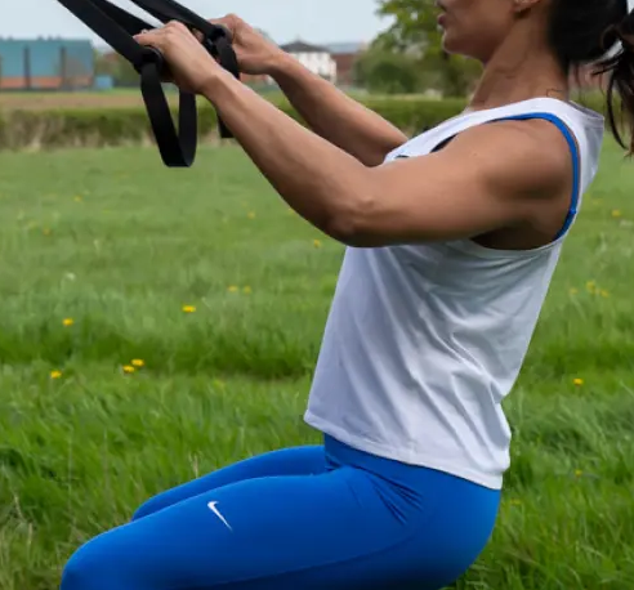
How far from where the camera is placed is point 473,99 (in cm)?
382

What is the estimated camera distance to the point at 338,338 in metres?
3.68

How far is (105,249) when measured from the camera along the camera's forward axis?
18767mm

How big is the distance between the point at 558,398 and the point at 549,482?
1652 mm

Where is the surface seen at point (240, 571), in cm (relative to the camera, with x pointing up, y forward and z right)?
(-47, 352, -13)

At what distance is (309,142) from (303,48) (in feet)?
4.86

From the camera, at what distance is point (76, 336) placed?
39.4 feet

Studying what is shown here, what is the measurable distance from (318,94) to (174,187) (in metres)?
28.1

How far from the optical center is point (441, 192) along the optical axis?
3.34 m

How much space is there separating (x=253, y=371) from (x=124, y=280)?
461 centimetres

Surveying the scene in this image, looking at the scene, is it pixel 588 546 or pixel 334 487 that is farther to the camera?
pixel 588 546

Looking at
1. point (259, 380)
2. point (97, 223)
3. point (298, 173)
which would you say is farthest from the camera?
point (97, 223)

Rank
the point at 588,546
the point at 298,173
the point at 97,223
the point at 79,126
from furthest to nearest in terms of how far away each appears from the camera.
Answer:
1. the point at 79,126
2. the point at 97,223
3. the point at 588,546
4. the point at 298,173

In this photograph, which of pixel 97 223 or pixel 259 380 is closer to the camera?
pixel 259 380

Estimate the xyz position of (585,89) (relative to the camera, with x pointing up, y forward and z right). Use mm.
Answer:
(383, 3886, 501)

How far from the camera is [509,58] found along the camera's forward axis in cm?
373

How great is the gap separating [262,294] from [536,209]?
10.5m

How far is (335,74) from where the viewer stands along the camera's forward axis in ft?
16.4

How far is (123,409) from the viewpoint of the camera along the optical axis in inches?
348

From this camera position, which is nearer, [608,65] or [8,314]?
[608,65]

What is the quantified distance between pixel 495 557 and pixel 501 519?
18 cm

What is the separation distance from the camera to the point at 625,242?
18.4 metres

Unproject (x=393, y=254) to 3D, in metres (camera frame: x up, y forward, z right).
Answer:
(0.07, 3.61, 0.13)
